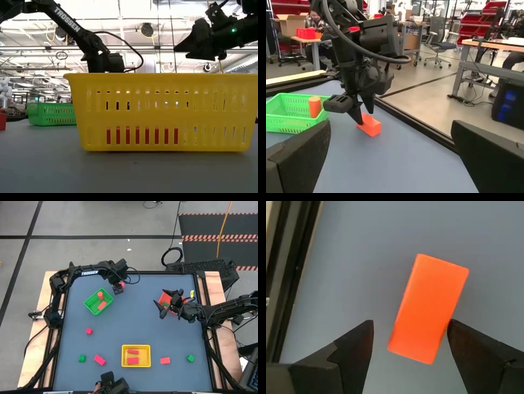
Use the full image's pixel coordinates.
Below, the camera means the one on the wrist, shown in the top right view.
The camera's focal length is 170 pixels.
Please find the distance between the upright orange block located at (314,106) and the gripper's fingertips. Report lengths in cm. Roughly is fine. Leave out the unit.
36
